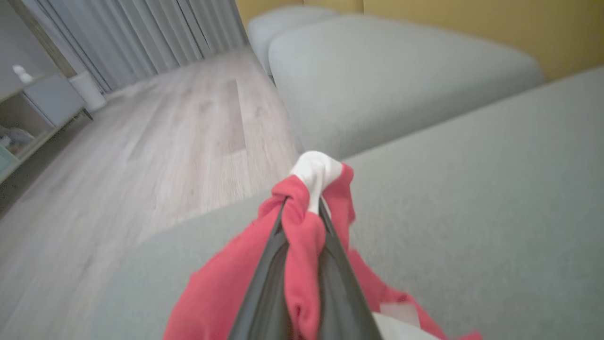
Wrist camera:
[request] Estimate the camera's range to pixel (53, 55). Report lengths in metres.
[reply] Looks like 1.982 m.
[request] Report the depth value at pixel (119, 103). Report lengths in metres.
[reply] Approximately 2.313 m.
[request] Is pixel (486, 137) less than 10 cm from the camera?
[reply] Nope
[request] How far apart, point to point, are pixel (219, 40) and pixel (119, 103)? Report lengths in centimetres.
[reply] I get 140.7 cm.
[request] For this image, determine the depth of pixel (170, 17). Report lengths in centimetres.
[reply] Estimated at 260.1 cm.
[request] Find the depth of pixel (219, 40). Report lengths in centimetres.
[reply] Pixel (219, 40) sits about 287.9 cm away.
